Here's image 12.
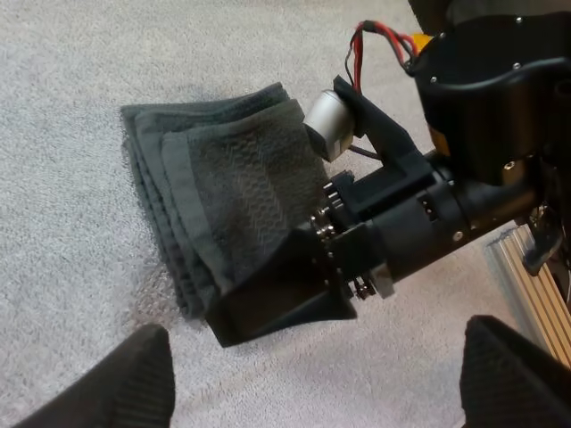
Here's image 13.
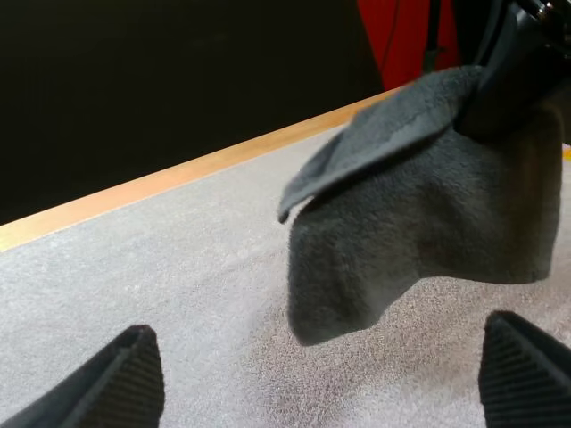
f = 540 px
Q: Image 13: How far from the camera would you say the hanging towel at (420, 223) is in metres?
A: Around 0.288 meters.
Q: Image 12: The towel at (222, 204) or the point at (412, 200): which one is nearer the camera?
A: That would be the point at (412, 200).
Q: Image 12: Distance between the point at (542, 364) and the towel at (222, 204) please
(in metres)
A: They're about 0.291 meters apart.
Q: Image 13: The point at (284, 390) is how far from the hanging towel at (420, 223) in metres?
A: Roughly 0.209 meters.
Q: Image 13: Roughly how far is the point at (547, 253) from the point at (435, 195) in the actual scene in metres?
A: I get 0.073 meters.
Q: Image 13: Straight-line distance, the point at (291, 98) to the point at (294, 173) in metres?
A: About 0.785 meters, straight-line.
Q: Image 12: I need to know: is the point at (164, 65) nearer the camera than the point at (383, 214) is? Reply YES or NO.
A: NO
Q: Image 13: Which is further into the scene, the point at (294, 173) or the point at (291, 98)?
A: That's the point at (291, 98).
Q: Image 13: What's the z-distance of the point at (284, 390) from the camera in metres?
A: 0.432 meters, roughly.
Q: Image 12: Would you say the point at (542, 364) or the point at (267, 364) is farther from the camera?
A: The more distant is the point at (267, 364).
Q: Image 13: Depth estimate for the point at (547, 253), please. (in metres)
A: 0.297 meters or so.
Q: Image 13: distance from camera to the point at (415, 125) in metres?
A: 0.276 meters from the camera.
